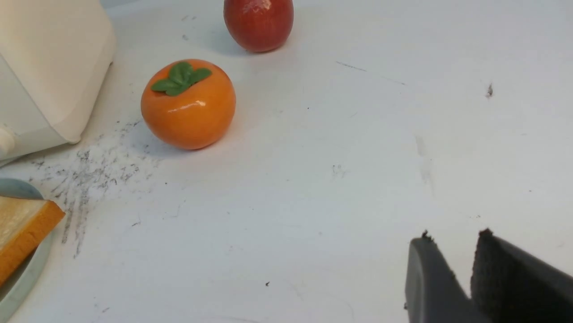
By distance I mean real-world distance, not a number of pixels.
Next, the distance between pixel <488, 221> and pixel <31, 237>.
Straight-line distance, pixel <488, 221> to pixel <31, 237>: 31.6 cm.

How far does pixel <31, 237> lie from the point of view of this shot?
From where the picture was taken, pixel <31, 237> is about 29.3 cm away.

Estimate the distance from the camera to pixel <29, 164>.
The image puts pixel <29, 164> at a depth of 41.6 cm.

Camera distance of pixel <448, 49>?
Looking through the camera, pixel <448, 49> is about 41.7 cm away.

